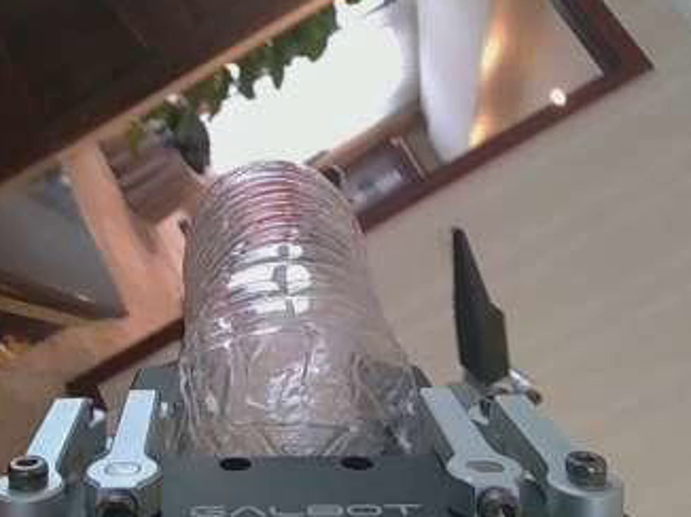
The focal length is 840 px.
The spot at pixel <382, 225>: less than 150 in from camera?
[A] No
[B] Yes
B

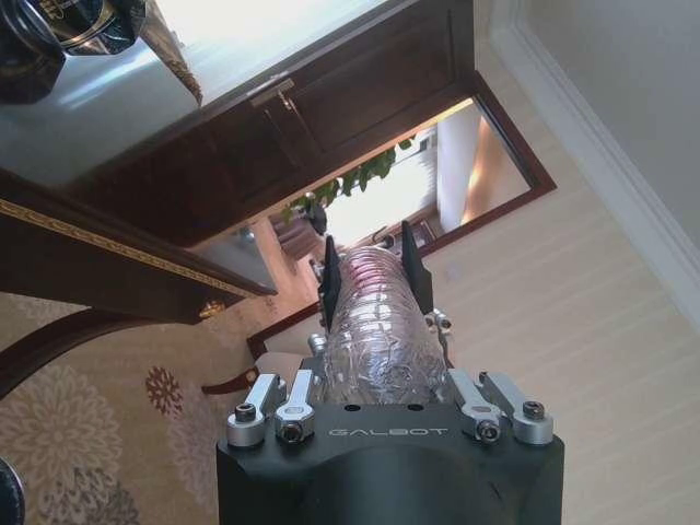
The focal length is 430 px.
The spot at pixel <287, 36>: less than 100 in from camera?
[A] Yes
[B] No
A

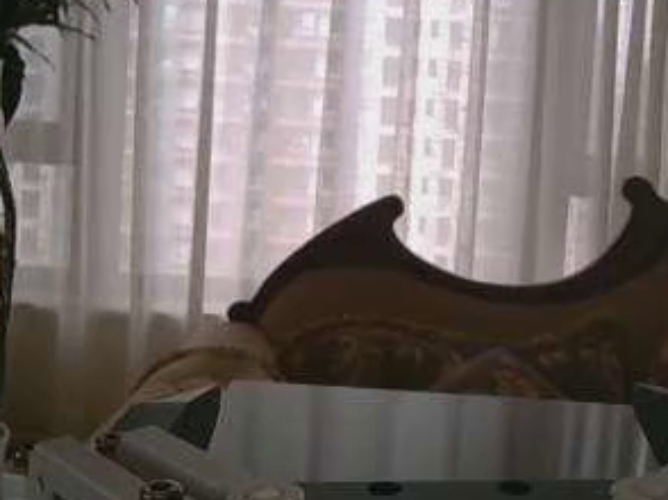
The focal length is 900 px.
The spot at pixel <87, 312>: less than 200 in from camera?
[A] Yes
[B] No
A

